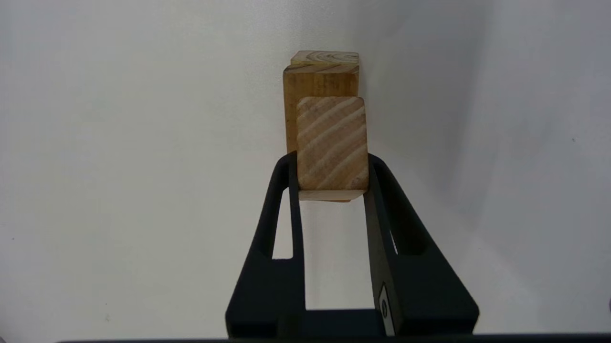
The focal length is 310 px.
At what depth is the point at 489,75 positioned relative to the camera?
0.485ft

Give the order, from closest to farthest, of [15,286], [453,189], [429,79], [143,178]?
[429,79] → [453,189] → [143,178] → [15,286]

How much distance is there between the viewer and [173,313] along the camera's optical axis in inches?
11.08

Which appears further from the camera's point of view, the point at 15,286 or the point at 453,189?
the point at 15,286

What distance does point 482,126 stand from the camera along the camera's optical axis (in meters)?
0.160

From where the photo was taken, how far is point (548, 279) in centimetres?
20.9

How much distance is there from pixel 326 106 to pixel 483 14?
9.0cm

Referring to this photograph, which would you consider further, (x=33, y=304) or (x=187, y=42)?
(x=33, y=304)

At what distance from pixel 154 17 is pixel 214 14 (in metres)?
0.031

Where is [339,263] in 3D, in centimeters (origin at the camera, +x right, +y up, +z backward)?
(2.1, -6.4, -22.4)

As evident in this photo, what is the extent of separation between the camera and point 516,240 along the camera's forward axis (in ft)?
0.640

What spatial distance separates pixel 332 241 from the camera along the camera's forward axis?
213 mm

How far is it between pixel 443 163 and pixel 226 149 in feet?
0.417

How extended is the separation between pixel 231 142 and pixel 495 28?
14.6 centimetres

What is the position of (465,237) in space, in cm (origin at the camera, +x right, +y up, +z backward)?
(10.1, -4.0, -19.9)

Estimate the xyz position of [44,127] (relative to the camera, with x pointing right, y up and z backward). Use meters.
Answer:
(-0.168, 0.030, -0.193)

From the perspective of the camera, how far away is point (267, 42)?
0.152 m

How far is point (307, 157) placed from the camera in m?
0.107

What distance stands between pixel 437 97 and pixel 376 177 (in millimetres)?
77

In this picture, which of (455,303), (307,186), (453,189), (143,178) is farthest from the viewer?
(143,178)

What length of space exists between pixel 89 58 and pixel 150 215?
0.108 metres

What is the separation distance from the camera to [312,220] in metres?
0.206
